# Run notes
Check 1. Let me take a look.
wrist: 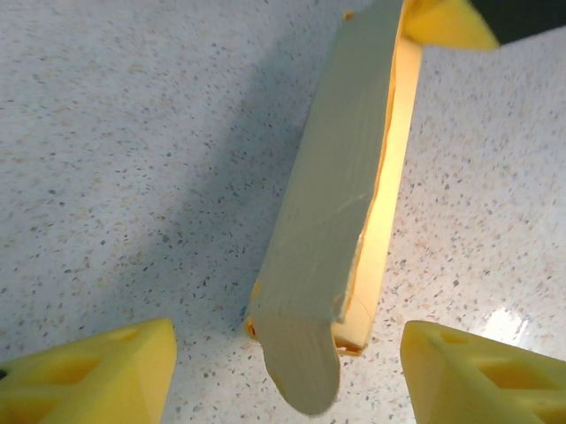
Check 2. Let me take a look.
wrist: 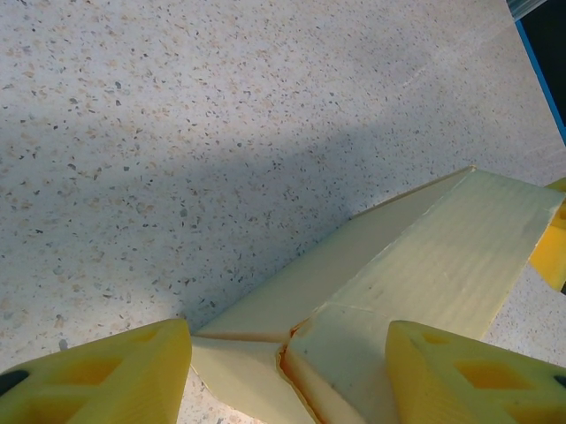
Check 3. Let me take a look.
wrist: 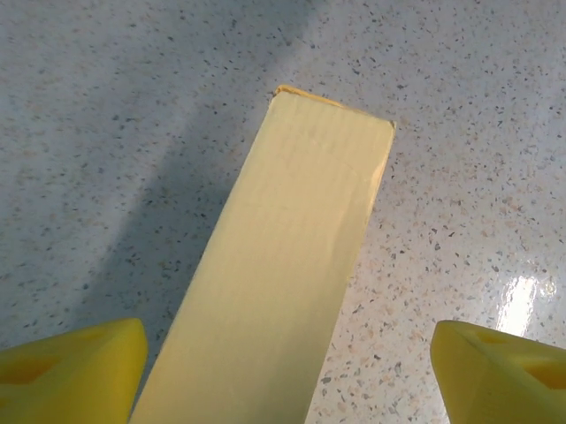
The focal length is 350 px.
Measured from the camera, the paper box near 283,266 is 3.8 inches away.
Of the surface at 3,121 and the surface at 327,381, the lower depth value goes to the surface at 327,381.
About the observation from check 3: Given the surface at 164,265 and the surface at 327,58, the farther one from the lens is the surface at 327,58.
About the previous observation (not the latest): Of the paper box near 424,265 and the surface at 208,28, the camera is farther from the surface at 208,28.
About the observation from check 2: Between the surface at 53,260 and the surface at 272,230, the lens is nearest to the surface at 53,260.
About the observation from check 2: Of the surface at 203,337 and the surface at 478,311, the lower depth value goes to the surface at 478,311.
